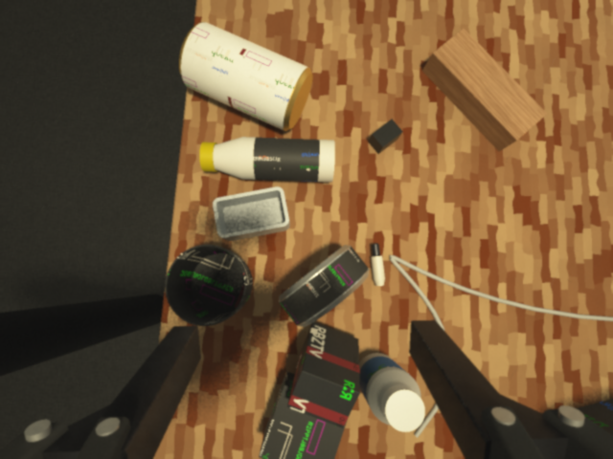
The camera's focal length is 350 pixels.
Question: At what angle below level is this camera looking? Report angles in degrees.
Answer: 82°

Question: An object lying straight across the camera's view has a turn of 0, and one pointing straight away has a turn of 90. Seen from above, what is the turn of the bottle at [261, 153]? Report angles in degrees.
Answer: 2°

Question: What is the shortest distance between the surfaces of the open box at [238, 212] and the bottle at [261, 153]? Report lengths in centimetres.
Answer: 1.1 centimeters

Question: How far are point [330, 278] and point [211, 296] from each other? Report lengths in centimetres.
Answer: 14.3 centimeters

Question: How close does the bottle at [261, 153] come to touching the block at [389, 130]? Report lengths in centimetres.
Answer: 4.2 centimeters

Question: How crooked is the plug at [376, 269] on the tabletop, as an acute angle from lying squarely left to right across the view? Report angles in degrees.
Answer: 85°

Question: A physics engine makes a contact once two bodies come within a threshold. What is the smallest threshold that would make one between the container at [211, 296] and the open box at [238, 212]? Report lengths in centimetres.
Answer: 1.0 centimeters

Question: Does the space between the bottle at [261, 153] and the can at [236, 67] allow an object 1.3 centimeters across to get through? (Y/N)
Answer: N

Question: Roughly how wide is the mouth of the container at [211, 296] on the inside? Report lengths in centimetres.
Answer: 6.7 centimeters

